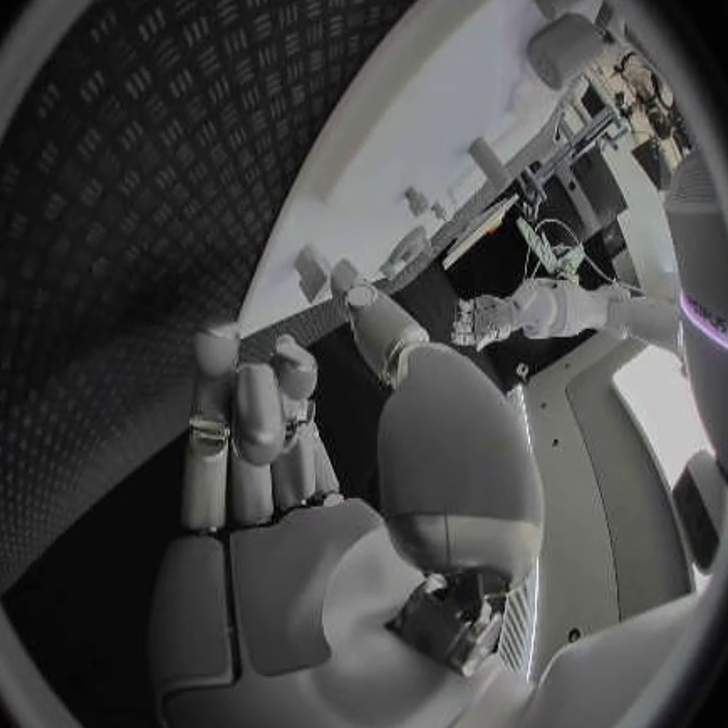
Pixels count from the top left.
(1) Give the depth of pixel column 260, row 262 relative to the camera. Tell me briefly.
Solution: 11.6 cm from the camera.
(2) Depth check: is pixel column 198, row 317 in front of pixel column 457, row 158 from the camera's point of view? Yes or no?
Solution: Yes.
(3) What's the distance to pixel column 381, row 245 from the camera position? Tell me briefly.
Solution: It's roughly 23.9 cm from the lens.
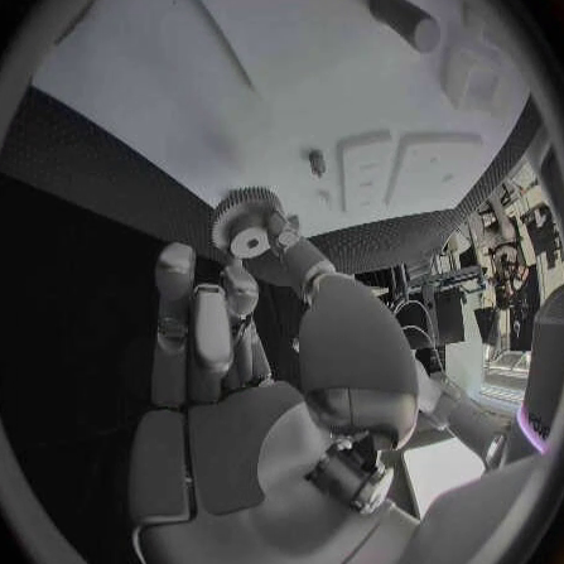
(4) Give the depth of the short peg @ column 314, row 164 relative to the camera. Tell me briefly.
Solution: 14.0 cm from the camera.
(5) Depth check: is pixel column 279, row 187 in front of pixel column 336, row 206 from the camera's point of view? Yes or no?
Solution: Yes.
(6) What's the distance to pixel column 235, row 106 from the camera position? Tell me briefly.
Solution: It's roughly 9.5 cm from the lens.
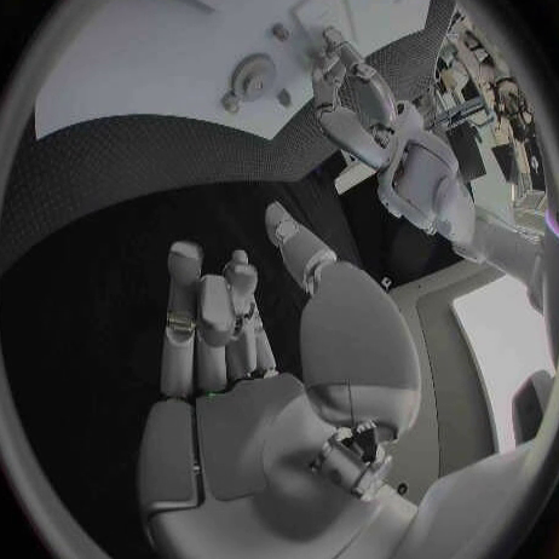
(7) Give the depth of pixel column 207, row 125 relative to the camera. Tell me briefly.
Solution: 18.8 cm from the camera.
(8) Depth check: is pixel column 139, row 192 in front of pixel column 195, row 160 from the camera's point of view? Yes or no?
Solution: Yes.
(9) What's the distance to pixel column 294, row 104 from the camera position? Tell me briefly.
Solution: It's roughly 24.1 cm from the lens.
